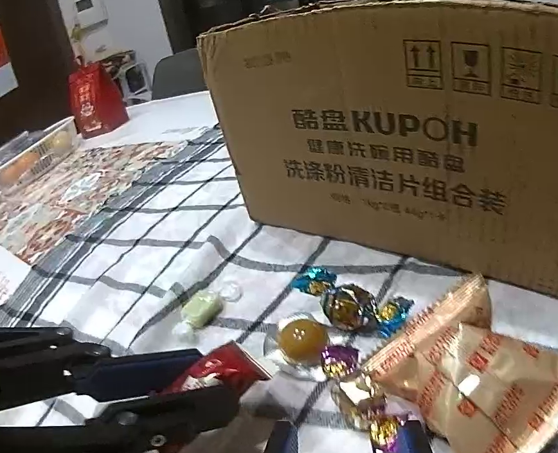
depth of the surface at <437, 50>: 15.2 centimetres.
depth order the surface at <76, 226> vs the surface at <222, 263> - farther: The surface at <76, 226>.
deeper object, the surface at <289, 210> vs the surface at <418, 304>: The surface at <289, 210>.
depth of the surface at <155, 263>: 31.0 centimetres.
